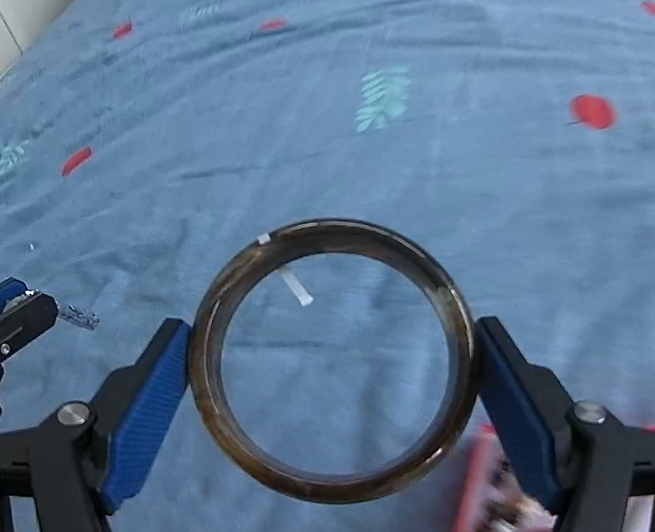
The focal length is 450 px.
Quick one: depth of the spot at pixel x=644, y=196 in centimetres? Leave out the unit.
27.4

How distant is the spot at pixel x=497, y=260 from the spot at pixel x=401, y=30 in centimetres? Leave out the unit.
32.6

Estimate depth: the spot at pixel x=393, y=440. Report lengths in centimetres. Leave out the unit.
23.1

Next, the distance between the spot at pixel x=343, y=149 and the spot at pixel x=644, y=196. Report lengths in centimetres. Leave out the unit.
25.2

Work out which of the spot at pixel x=401, y=30 and the spot at pixel x=487, y=162 is closer to the camera.
spot at pixel x=487, y=162

What's the camera depth reading for the spot at pixel x=497, y=260 in centimetres? Leave out the unit.
28.1

Between the spot at pixel x=393, y=440 and the spot at pixel x=365, y=171, what's the distance in centimetres? Leave out the unit.
20.8

quick q: the spot at pixel x=343, y=149 under 50 centimetres from the cam? Answer yes or no.
yes

